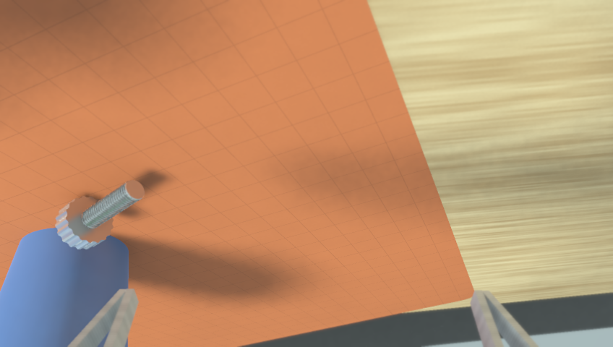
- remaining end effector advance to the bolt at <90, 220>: 5.3 centimetres
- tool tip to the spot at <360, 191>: 8.9 centimetres
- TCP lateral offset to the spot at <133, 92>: 5.1 centimetres to the left
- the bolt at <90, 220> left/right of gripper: left
